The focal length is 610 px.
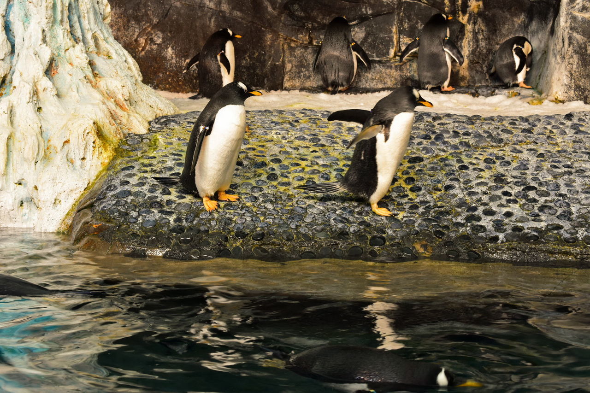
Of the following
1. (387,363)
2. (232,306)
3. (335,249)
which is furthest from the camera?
(335,249)

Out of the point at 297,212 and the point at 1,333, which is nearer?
the point at 1,333

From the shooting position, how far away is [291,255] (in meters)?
4.30

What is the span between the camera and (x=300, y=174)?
530 centimetres

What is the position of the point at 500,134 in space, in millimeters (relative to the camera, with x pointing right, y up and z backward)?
(2055, 621, -6082)

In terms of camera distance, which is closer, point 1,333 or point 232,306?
point 1,333

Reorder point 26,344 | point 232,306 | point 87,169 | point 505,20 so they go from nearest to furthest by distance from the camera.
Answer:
point 26,344 < point 232,306 < point 87,169 < point 505,20

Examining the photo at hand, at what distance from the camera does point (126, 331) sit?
2.54 metres

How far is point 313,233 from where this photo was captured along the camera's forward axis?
14.8 ft

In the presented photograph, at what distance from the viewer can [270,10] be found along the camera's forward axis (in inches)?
362

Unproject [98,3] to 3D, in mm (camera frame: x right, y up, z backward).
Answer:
(-2152, 2109, -6668)

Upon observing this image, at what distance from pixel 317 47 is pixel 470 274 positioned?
20.5 feet

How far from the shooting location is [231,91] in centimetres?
468

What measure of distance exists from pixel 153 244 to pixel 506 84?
6141mm

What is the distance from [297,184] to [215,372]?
3103 mm

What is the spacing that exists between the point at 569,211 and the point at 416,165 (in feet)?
4.52

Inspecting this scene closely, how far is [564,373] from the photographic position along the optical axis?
215 centimetres

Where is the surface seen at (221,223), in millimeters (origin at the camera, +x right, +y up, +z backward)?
(-555, -201, -4570)

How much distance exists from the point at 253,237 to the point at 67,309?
1818 mm

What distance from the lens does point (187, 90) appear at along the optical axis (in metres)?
9.34

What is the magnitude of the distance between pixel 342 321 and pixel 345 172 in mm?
2759

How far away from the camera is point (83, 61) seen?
6.00m

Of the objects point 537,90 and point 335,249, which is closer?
point 335,249
